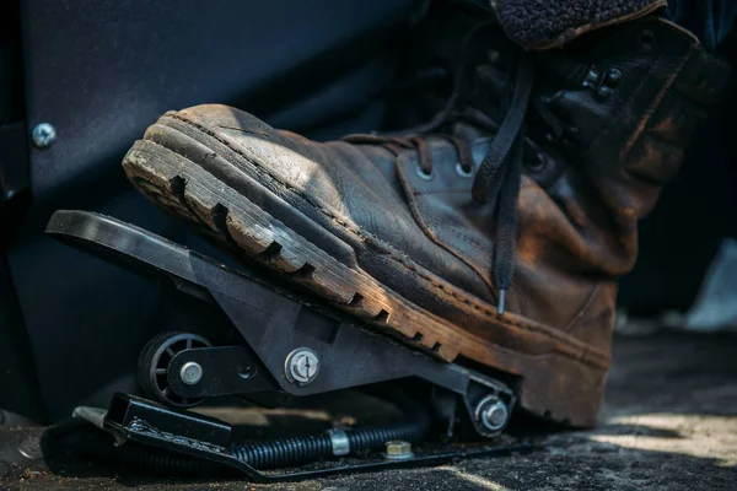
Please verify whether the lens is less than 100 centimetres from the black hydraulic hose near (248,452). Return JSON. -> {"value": true}
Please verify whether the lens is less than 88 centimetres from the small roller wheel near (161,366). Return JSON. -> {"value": true}
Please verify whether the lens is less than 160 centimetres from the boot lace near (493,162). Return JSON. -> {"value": true}
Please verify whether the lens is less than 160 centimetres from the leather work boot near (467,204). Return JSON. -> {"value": true}
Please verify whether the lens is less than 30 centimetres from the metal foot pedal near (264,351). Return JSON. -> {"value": false}
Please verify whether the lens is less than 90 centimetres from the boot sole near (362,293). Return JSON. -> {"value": true}
